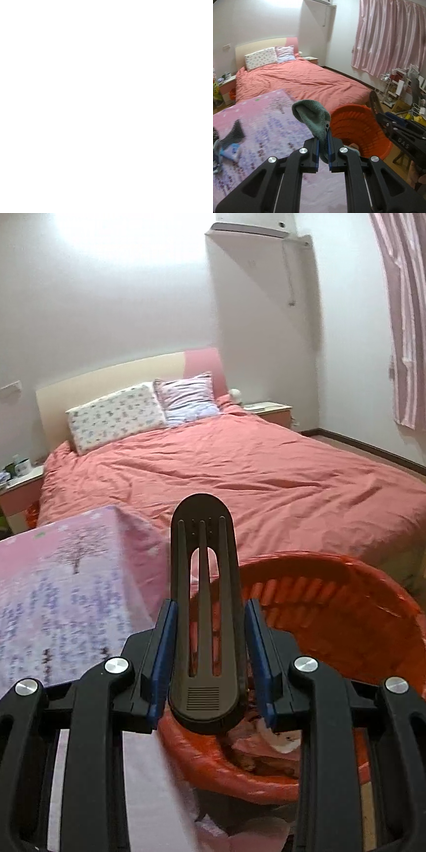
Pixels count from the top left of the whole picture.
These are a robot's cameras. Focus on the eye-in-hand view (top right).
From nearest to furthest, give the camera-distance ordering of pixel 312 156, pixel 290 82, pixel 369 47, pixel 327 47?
pixel 312 156
pixel 290 82
pixel 369 47
pixel 327 47

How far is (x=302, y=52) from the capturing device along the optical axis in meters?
2.38

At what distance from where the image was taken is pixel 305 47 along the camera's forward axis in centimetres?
232.3

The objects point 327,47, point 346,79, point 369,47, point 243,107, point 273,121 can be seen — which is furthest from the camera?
point 327,47

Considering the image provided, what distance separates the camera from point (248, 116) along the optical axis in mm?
313

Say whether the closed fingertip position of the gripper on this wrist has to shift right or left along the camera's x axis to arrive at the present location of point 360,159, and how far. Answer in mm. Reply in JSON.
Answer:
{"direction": "right", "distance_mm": 25}

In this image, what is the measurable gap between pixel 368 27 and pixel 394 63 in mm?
1032

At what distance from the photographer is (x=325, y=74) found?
4.599 feet

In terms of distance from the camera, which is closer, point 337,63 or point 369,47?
point 369,47

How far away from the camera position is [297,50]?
2.12 metres

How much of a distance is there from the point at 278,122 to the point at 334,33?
306.2 centimetres

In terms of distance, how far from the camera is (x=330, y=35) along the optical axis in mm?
2485

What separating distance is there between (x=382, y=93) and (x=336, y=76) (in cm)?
129.4

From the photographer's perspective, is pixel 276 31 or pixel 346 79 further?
pixel 276 31

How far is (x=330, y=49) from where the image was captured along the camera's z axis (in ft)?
8.91

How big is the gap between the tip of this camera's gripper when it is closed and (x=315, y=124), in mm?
28

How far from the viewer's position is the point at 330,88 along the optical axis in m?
1.05

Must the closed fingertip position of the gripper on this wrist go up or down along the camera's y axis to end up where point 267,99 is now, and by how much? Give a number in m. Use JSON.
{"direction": "up", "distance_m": 0.066}

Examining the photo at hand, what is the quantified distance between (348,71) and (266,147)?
278.7cm

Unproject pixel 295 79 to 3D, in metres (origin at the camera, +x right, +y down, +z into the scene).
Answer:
(-0.316, -0.347, 1.234)

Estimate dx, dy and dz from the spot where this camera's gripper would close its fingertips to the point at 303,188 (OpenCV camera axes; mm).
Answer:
(-42, 146, 34)

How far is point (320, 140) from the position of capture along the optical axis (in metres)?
0.10

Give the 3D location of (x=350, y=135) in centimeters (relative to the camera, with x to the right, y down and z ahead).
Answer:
(16.9, 15.6, 51.4)

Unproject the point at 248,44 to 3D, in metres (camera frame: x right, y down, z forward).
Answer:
(-1.436, -1.233, 1.335)

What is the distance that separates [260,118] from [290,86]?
80.8cm

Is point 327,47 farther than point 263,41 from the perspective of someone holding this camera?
Yes

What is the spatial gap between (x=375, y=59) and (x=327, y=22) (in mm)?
1817
